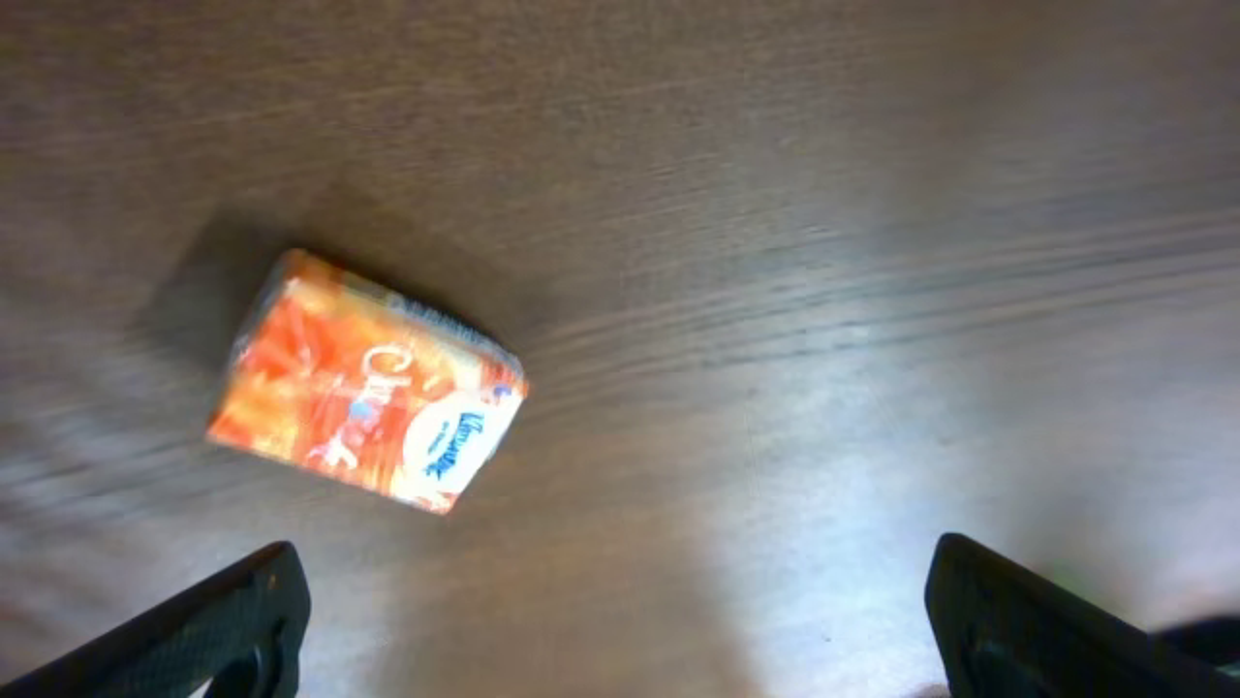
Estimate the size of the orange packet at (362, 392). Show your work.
Physical size ≈ 7.5 cm
Edge pixels: (240, 337), (493, 451)
Size in pixels = √((493 - 240)² + (451 - 337)²) = 277 px
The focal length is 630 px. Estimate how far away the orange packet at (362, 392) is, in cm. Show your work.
Distance from the camera = focal length · physical size / size in pixels = 630 · 7.5 / 277 = 17.1 cm
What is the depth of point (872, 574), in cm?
31.9
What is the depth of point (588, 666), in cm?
30.9
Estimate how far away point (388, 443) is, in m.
0.180
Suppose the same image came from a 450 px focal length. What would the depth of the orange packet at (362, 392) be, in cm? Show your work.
Distance from the camera = focal length · physical size / size in pixels = 450 · 7.5 / 277 = 12.2 cm
